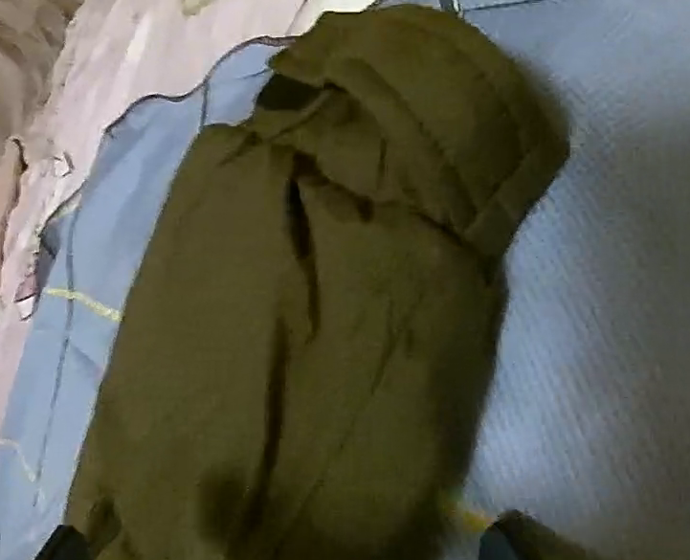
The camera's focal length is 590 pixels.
In this image, which is closer: the spot at pixel (571, 342) or the spot at pixel (203, 485)?
The spot at pixel (571, 342).
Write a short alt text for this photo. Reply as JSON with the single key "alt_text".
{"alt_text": "An olive-brown garment lying on a blue surface, with pale pink fabric at the left"}
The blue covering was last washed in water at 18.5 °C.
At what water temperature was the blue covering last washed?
It was last washed at 18.5 °C.
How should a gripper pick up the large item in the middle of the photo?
Pinch a loose fold of the fabric gently and lift it slowly so it doesn't drag what is underneath.
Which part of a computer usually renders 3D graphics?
The graphics card (GPU)
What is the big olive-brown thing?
A piece of clothing
